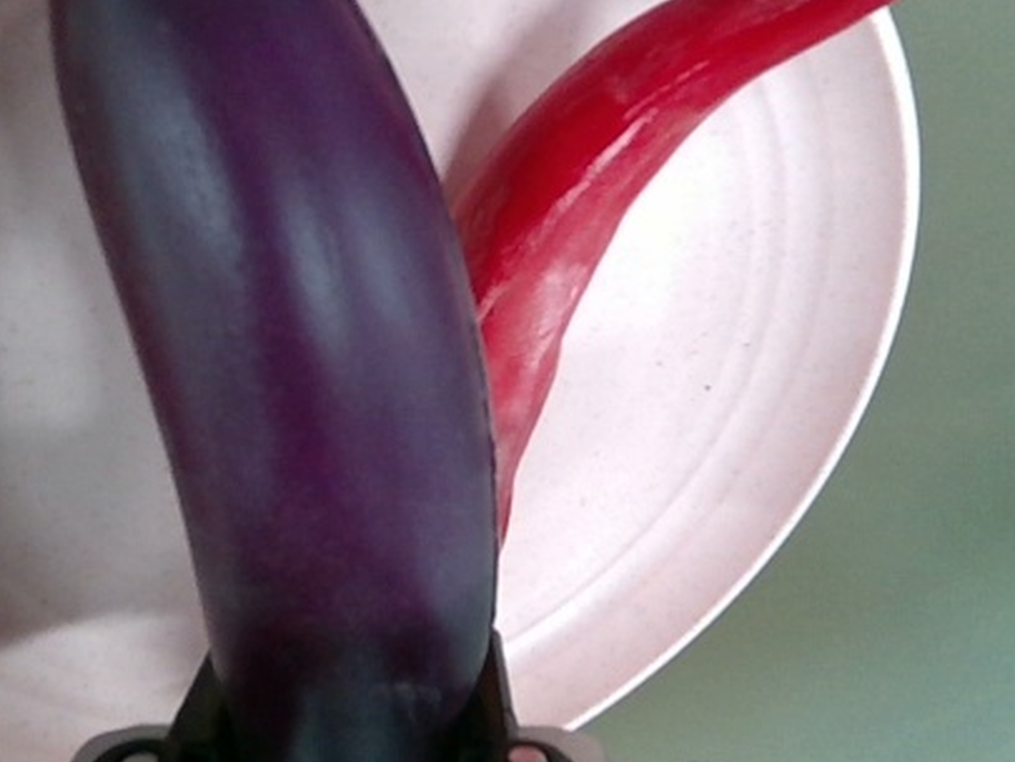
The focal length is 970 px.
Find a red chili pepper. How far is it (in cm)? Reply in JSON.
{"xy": [550, 194], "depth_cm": 14.6}
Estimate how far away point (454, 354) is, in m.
0.108
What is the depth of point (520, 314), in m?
0.153
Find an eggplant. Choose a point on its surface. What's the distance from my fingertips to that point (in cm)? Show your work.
Where the fingertips would meet: pixel (355, 684), depth ≈ 16.4 cm
Eggplant: pixel (276, 236), depth ≈ 9.3 cm
Forward = object depth − fingertip depth = 9.3 − 16.4 = -7.1 cm
Right of the fingertips ≈ -0.3 cm
Down from the fingertips ≈ -7.0 cm
Distance = √(forward² + right² + down²) = √((-7.1)² + (-0.3)² + (-7.0)²) = 10.0 cm
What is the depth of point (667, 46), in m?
0.141
